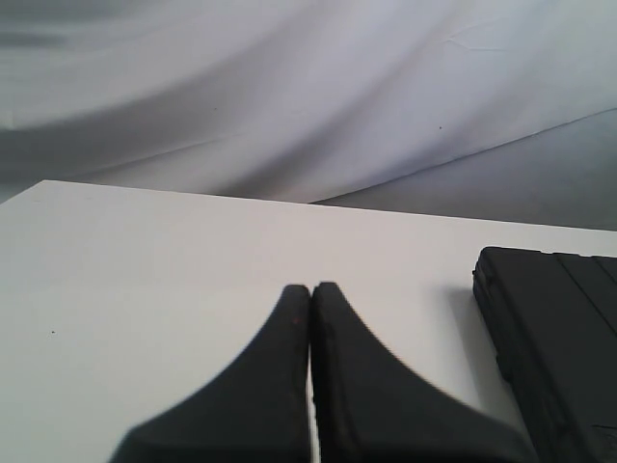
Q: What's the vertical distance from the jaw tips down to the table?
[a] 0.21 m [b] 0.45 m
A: a
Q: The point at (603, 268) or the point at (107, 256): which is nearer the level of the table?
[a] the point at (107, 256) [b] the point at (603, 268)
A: a
